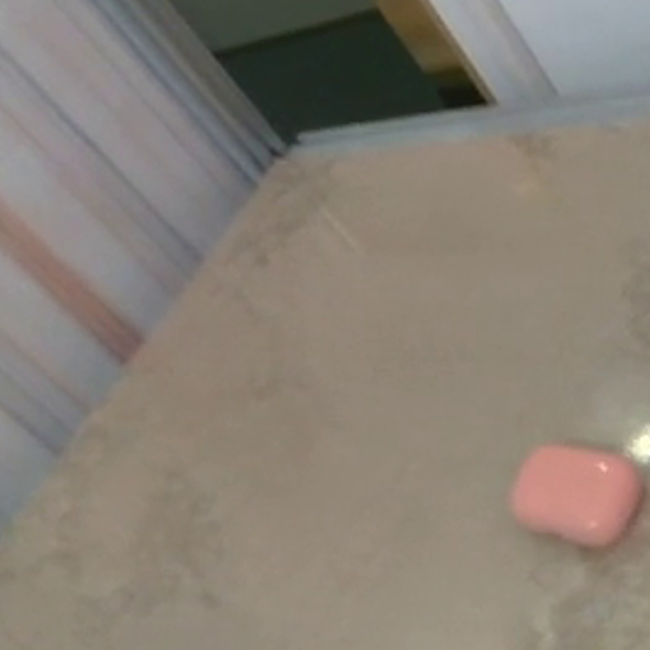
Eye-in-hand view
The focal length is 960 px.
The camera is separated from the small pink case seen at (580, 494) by 445 mm.
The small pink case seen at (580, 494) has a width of 57 mm.
